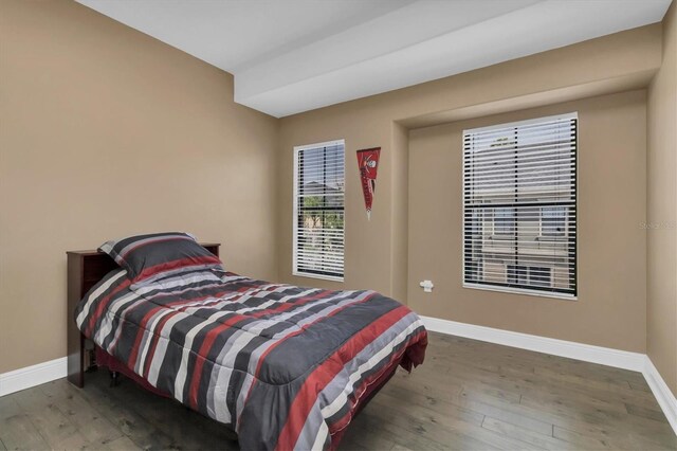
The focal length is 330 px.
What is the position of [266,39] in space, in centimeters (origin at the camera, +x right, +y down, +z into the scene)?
(-71, -181, 320)

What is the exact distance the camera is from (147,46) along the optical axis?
3.13 meters

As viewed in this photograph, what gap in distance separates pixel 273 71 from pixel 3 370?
3394mm

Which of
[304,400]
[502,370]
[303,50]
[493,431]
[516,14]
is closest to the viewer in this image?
[304,400]

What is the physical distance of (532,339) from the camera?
10.5ft

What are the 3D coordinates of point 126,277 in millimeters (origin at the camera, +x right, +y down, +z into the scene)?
(-1551, 383, 2406)

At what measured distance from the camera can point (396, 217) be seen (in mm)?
3725

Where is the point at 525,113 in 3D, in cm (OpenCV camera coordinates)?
(185, -110, 325)

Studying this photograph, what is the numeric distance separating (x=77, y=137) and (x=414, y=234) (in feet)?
11.1

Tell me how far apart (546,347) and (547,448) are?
157 cm

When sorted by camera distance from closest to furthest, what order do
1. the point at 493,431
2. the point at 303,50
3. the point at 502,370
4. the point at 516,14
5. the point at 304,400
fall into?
the point at 304,400, the point at 493,431, the point at 516,14, the point at 502,370, the point at 303,50

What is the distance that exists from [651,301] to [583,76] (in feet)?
6.16

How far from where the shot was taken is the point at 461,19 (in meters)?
2.46

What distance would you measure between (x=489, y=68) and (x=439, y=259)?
2.00m

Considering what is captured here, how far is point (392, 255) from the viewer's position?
3686 mm

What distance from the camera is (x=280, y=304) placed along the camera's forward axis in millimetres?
2119

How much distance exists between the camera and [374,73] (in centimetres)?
321

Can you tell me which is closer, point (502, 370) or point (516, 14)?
point (516, 14)

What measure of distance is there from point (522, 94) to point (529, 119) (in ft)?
1.37

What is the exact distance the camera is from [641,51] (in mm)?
2451

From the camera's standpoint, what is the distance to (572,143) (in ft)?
10.00

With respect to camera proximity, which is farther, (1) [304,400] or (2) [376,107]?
(2) [376,107]

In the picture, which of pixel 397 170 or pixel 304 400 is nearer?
pixel 304 400
